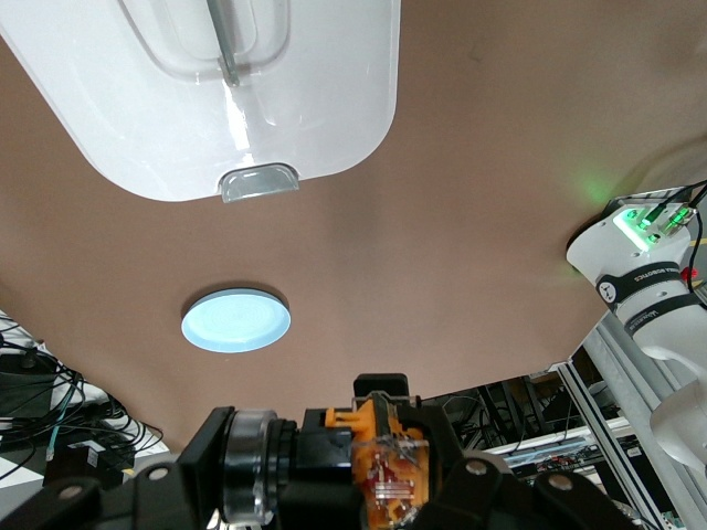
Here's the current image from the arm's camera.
Compute the depth of the spot at pixel (x=56, y=431) in camera coordinates. No need to be exact.

88 cm

Who's farther from the camera here, the spot at pixel (x=407, y=166) or the spot at pixel (x=310, y=289)?

The spot at pixel (x=310, y=289)

Okay, the spot at pixel (x=327, y=173) versus the spot at pixel (x=530, y=170): which one's closer to the camera?

The spot at pixel (x=327, y=173)

Guess how far the spot at pixel (x=112, y=410) is from the lens. No need to be exact.

93 cm

What's the distance from my viewpoint to the spot at pixel (x=38, y=116)? No need to be exact.

43 cm

